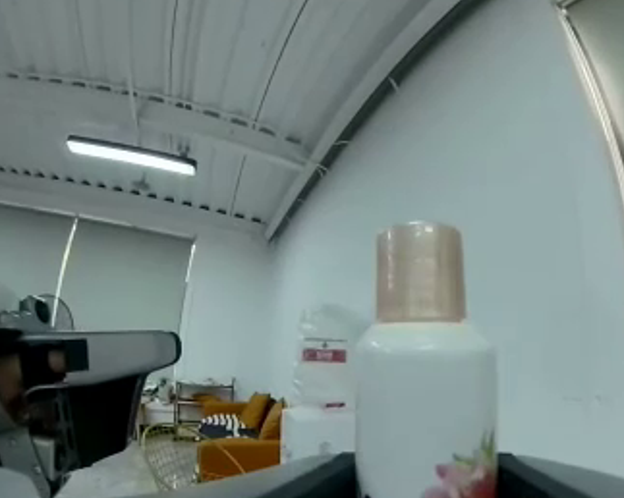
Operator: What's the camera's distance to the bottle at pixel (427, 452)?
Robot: 0.06 meters.
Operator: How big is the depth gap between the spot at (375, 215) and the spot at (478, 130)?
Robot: 0.60 meters.
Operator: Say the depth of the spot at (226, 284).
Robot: 4.23 meters.
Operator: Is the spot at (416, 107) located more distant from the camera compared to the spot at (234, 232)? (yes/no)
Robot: No.
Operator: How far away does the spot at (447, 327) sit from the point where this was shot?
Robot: 0.08 meters.
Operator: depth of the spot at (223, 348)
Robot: 3.91 meters.
